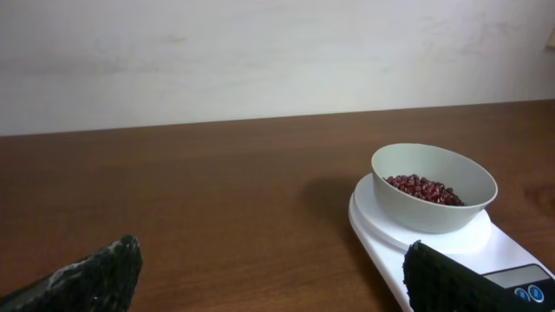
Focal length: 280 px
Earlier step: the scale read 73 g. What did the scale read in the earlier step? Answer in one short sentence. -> The scale read 73 g.
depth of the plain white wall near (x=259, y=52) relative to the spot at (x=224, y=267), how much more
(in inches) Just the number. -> 10.5
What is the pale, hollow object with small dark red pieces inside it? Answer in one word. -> Bowl
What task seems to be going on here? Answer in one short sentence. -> Someone seems to be weighing small dark red beans on a kitchen scale.
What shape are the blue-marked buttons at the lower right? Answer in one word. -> Round
